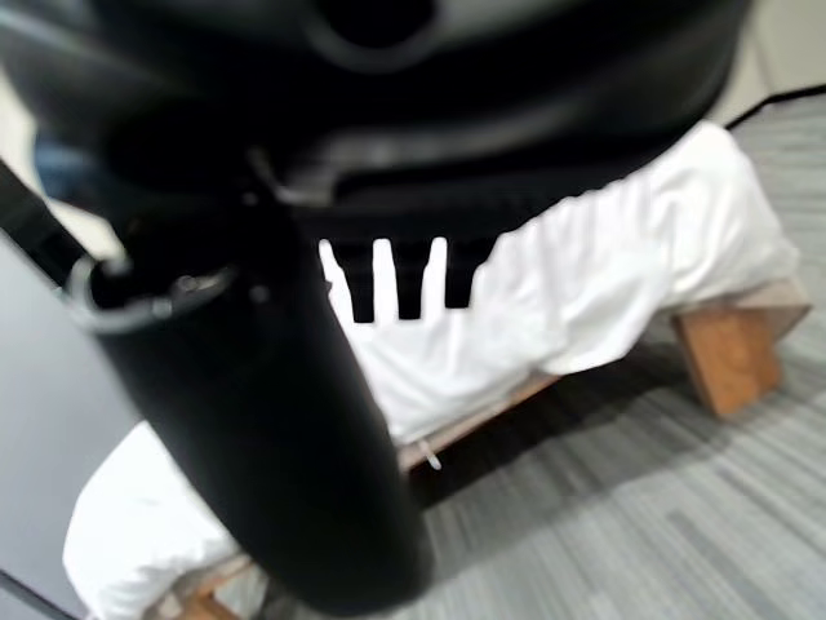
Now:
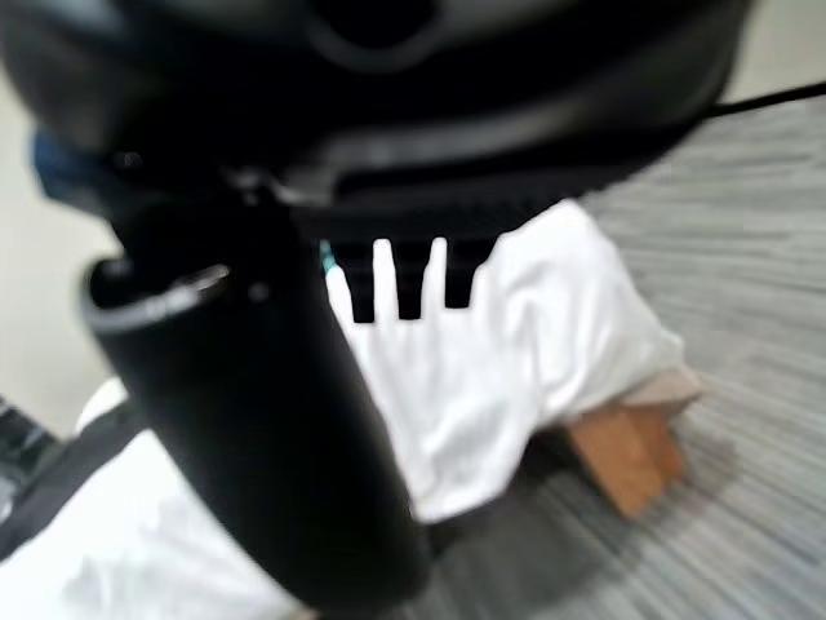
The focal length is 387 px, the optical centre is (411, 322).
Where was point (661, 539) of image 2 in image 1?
[750, 431]
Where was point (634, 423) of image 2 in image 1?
[742, 327]
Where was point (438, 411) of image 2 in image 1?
[584, 284]
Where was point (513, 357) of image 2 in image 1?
[652, 245]
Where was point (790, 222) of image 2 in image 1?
out of view
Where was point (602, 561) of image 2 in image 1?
[691, 446]
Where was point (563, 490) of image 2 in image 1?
[660, 400]
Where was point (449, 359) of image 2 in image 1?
[599, 244]
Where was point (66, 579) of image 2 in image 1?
hidden
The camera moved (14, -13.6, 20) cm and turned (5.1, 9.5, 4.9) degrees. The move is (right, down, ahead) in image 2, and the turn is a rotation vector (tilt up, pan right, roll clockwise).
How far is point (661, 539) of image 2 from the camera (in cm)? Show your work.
In image 1: (750, 431)
Lens distortion: small
Without the rotation = (750, 431) rotated by (-5.1, -9.5, -4.9) degrees = (665, 429)
Parallax in y = 429 − 539 = -110 px
Pixels from centre = 429 − 322 = 107 px
Depth = (focal length × move down − pixels from centre × move ahead) ÷ parallax = (387 × (-13.6) − 107 × 20) ÷ (-110) = (-5263.2 − 2140) ÷ (-110) = -7403.2 ÷ (-110) = 67.3 cm
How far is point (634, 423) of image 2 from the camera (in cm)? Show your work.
In image 1: (742, 327)
Lens distortion: small
Without the rotation = (742, 327) rotated by (-5.1, -9.5, -4.9) degrees = (645, 336)
Parallax in y = 336 − 423 = -87 px
Pixels from centre = 336 − 322 = 14 px
Depth = (focal length × move down − pixels from centre × move ahead) ÷ parallax = (387 × (-13.6) − 14 × 20) ÷ (-87) = (-5263.2 − 280) ÷ (-87) = -5543.2 ÷ (-87) = 63.7 cm
